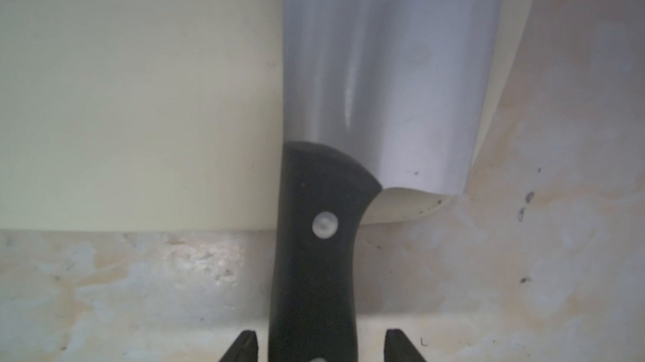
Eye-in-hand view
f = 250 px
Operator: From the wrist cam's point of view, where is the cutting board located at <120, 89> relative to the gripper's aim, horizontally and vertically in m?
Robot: left by 0.060 meters, then up by 0.078 meters
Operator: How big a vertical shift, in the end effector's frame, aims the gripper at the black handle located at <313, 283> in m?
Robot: up by 0.029 meters
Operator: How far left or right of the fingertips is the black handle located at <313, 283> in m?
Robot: left by 0.003 meters
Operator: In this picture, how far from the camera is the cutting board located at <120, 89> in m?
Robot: approx. 0.074 meters
